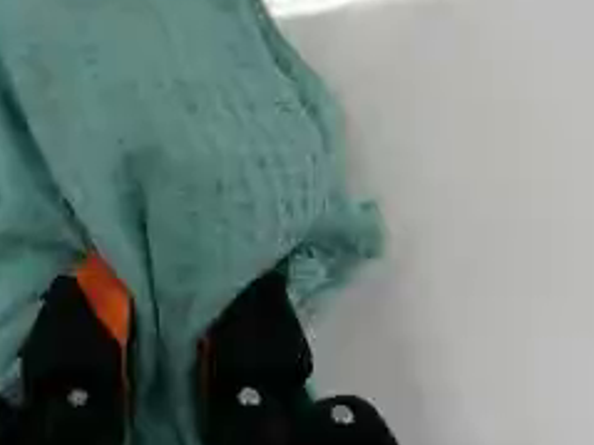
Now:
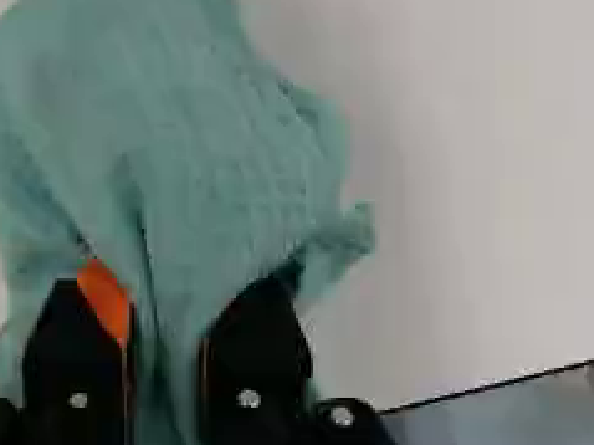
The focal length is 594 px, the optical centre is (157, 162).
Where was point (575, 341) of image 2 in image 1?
out of view
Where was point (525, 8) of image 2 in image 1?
[592, 148]
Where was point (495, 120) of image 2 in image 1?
[570, 292]
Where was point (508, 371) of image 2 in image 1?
out of view
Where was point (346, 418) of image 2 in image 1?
on the gripper
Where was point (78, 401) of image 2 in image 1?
on the gripper
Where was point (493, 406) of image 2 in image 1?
out of view
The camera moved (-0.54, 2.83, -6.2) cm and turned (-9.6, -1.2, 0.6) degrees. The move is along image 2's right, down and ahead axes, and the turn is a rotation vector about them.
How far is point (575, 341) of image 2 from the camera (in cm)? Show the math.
Match in image 1: out of view, so can't triangulate
Depth ≈ 26.4 cm
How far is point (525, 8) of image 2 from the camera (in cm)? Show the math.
Match in image 1: (592, 148)
Lens distortion: small
With the camera's turn undone = (592, 148) rotated by (9.6, 1.2, -0.6) degrees = (619, 41)
Parallax in x = 619 - 525 = 94 px
Pixels from centre = 619 - 157 = 462 px
Depth = (focal length · move right - pixels from centre · move ahead) / parallax = (594 · (-0.54) - 462 · (-6.2)) / 94 = (-320.76 - (-2864.4)) / 94 = 2543.64 / 94 = 27.1 cm
